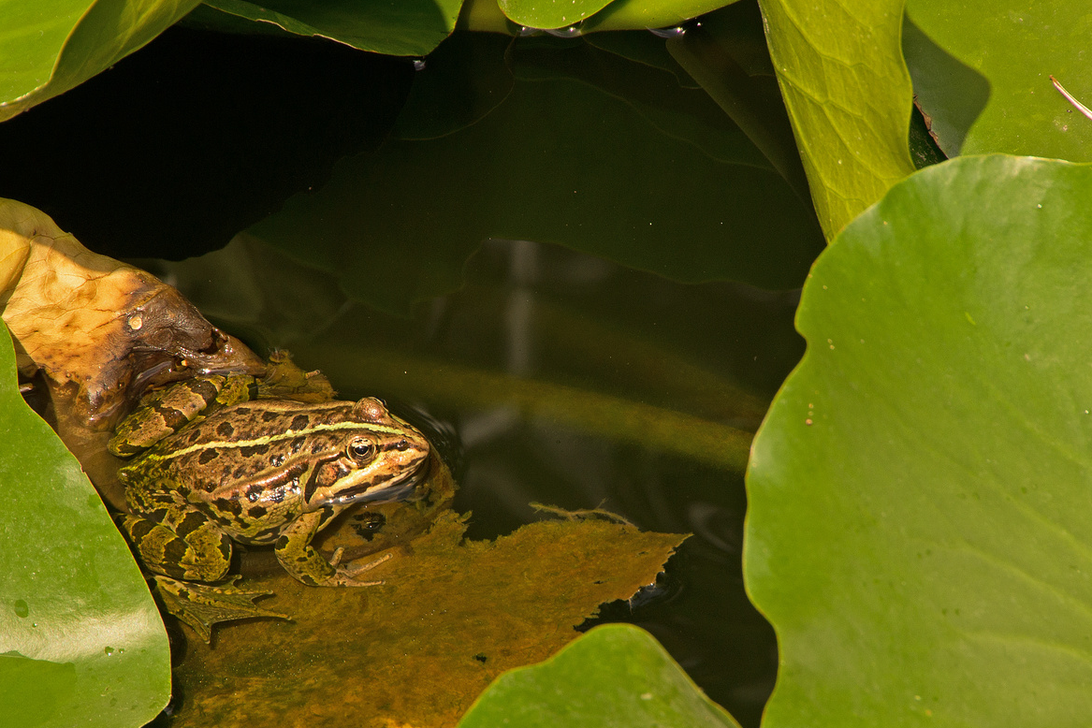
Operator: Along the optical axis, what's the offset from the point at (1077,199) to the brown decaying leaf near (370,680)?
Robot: Approximately 0.045 m.
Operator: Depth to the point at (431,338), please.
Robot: Approximately 0.262 m.
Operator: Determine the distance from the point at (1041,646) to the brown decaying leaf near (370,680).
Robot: Approximately 0.110 m.
